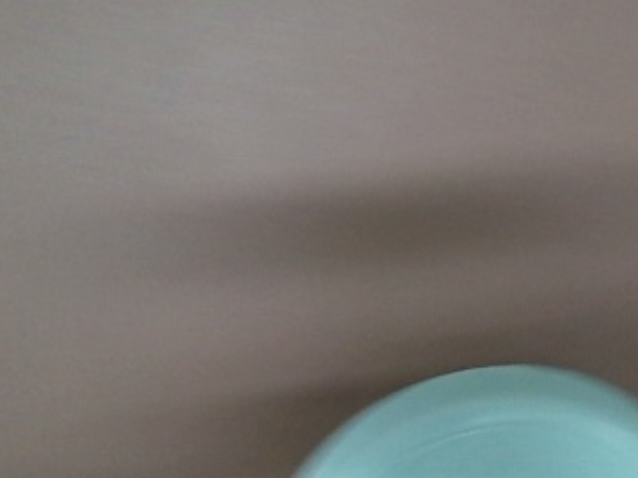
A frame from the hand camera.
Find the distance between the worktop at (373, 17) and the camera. ~27.6 cm
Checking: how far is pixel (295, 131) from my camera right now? ~28.3 cm
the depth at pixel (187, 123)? ~28.4 cm
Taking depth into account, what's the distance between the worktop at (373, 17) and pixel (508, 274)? ~10.5 cm
